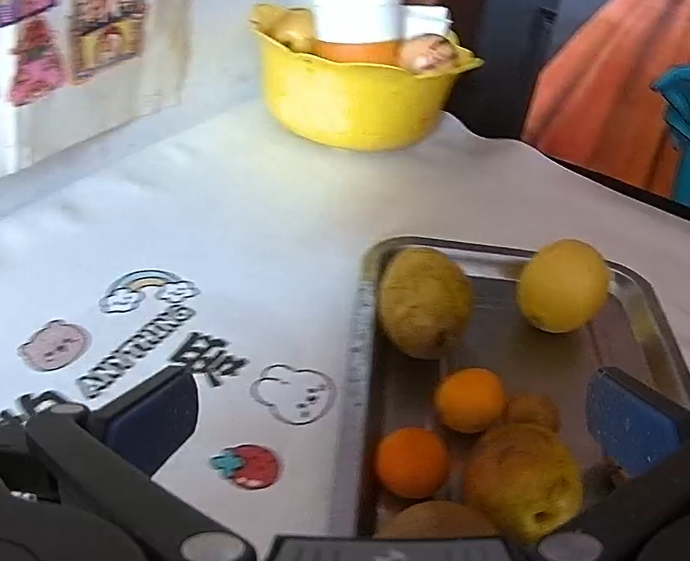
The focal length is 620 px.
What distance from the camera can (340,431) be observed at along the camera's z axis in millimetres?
292

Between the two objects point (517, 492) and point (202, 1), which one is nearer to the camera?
point (517, 492)

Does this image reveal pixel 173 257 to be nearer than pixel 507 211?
Yes

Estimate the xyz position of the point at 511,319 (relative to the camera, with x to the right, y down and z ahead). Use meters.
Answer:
(0.106, 0.026, 0.378)

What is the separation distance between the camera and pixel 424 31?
52.3cm

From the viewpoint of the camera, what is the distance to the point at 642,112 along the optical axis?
0.752m

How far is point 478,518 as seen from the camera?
0.212 metres

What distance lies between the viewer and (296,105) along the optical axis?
1.649 ft

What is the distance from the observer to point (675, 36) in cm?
67.8

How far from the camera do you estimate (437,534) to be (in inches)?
7.91

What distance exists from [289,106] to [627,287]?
31.4 cm

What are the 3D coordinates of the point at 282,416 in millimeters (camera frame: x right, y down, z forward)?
(-31, 67, 293)

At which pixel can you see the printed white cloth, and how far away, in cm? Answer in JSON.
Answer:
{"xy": [137, 280], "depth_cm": 35.7}

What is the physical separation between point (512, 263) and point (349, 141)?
0.628 feet

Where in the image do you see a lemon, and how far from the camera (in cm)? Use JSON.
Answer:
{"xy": [561, 286], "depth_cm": 34.3}

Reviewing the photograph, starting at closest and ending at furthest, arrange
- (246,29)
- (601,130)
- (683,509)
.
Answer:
(683,509) → (246,29) → (601,130)

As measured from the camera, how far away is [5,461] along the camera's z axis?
0.281 ft

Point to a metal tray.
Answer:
(665,312)

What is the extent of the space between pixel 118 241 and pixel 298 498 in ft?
0.709

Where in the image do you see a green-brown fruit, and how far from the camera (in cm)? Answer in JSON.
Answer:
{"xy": [424, 301], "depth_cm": 31.4}

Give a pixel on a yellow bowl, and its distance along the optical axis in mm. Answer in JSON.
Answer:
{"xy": [360, 93], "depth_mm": 475}

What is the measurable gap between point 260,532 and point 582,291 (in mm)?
226
